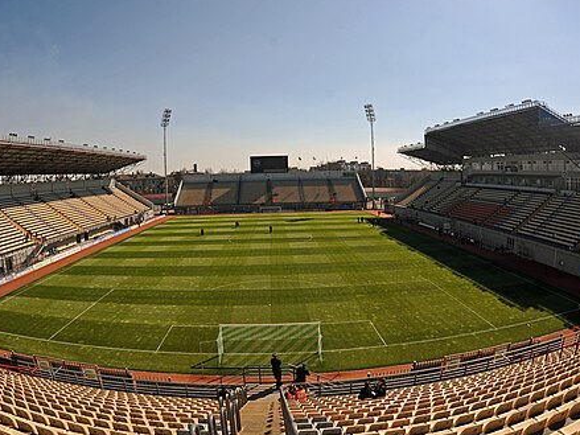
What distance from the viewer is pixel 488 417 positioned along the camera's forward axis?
7.46 m

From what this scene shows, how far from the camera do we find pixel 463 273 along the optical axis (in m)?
31.2

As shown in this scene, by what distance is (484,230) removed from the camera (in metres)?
41.3

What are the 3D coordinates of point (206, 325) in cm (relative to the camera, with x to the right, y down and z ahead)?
(-493, 642, 2148)

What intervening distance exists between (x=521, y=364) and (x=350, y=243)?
26.9m

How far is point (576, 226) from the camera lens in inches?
1274

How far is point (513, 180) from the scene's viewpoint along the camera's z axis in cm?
4757

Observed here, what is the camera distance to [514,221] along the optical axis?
39.1m

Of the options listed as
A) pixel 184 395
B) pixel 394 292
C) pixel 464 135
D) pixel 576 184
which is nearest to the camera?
pixel 184 395

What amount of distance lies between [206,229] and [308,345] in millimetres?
37117

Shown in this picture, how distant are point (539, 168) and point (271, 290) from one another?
115 feet

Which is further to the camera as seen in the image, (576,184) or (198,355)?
(576,184)

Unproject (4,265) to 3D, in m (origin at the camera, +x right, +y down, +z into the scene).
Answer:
(-25.81, 4.34, 32.38)

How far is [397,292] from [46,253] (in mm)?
35827

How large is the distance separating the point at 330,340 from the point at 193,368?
23.6 ft

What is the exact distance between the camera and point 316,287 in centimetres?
2765

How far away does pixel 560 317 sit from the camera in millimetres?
22275

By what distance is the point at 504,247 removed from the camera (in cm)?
3759

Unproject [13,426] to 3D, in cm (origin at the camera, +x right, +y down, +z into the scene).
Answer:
(-533, 403, 683)

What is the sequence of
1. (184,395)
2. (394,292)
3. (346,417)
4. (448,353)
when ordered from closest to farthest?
(346,417) → (184,395) → (448,353) → (394,292)

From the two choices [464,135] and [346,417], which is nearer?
[346,417]

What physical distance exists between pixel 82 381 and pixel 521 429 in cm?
1636

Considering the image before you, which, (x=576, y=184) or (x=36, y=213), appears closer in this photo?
(x=576, y=184)
